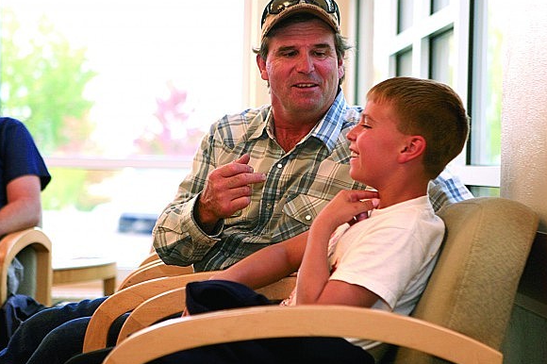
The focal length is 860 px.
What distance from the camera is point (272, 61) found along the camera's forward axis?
2.35 meters

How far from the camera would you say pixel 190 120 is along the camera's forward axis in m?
6.28

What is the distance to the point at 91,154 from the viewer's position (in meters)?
6.19

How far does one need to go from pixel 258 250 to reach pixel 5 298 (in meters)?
1.25

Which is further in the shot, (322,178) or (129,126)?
(129,126)

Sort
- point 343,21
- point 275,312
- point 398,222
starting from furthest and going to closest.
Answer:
point 343,21 → point 398,222 → point 275,312

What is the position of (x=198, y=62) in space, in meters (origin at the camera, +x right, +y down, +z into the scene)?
(-0.55, -0.87, 6.27)

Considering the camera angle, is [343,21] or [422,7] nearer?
[422,7]

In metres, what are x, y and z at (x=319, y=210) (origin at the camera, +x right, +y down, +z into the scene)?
(0.12, 0.07, 2.20)

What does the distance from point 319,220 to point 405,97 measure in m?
0.30

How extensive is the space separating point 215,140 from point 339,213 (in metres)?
0.87

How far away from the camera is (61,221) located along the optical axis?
20.6 feet

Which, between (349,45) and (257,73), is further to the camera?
(257,73)

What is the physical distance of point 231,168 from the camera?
2.06 metres

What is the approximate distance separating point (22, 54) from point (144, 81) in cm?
89

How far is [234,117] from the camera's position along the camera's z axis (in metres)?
2.52

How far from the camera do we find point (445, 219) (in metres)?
1.76

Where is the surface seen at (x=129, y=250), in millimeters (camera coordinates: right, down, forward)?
(-1060, 504, 6351)

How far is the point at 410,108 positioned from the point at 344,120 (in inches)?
26.2

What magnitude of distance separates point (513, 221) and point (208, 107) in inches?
191

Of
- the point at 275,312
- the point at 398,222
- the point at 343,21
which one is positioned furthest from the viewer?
the point at 343,21

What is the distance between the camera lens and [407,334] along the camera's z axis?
4.45 feet

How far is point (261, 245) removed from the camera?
228cm
